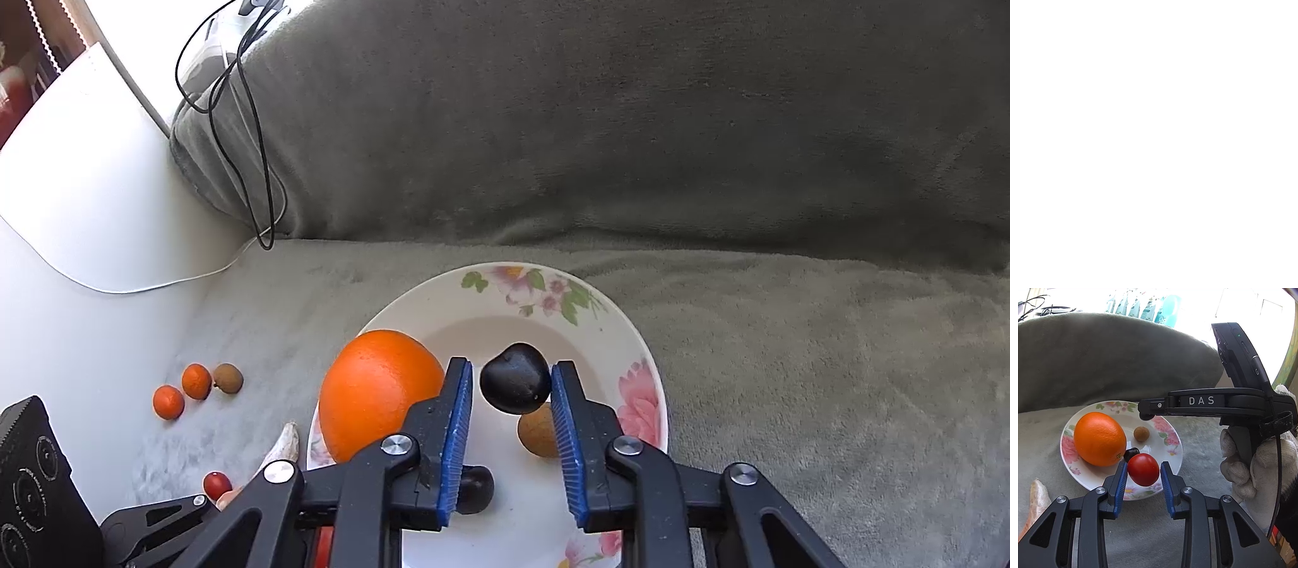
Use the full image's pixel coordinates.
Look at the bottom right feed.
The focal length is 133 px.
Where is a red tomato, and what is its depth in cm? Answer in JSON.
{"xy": [1143, 470], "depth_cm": 11.5}
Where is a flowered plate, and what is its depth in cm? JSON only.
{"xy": [1168, 443], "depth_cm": 21.2}
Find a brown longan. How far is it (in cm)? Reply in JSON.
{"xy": [1141, 433], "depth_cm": 21.3}
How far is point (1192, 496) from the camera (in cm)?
7.0
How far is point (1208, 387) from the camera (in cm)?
39.0
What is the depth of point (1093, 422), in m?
0.146
